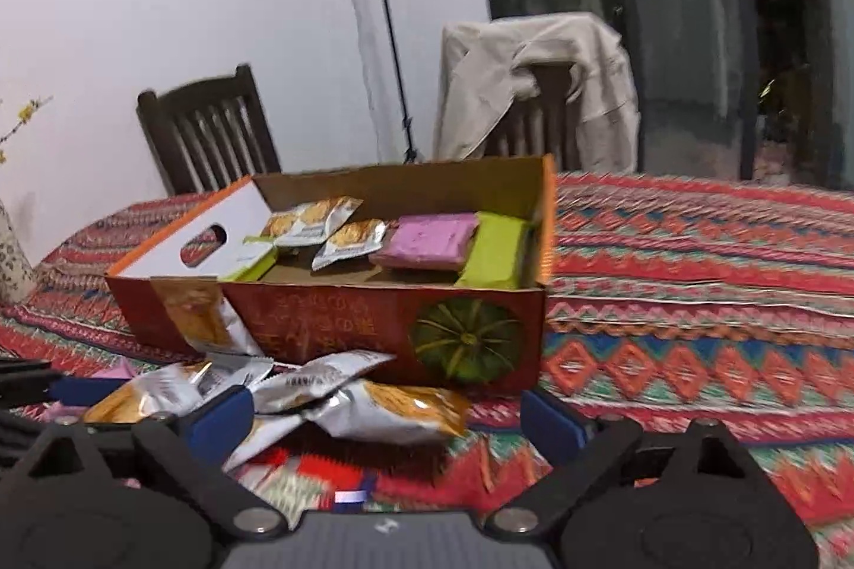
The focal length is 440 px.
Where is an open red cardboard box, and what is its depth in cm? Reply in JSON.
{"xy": [329, 327], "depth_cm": 24.2}
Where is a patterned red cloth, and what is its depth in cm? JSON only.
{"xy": [685, 310], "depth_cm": 25.2}
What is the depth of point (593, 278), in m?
0.30
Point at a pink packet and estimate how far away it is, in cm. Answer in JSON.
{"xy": [429, 238], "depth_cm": 35.9}
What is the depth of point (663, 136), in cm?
172.6
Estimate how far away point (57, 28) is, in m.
0.56
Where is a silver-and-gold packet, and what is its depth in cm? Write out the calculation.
Location: (394, 413)
Opposite edges: (324, 406), (465, 423)
Span in pixels = √((465 - 324)² + (423 - 406)²) = 142 px
Physical span ≈ 6.6 cm
Depth = focal length · physical span / span in pixels = 440 · 6.6 / 142 = 20.5 cm
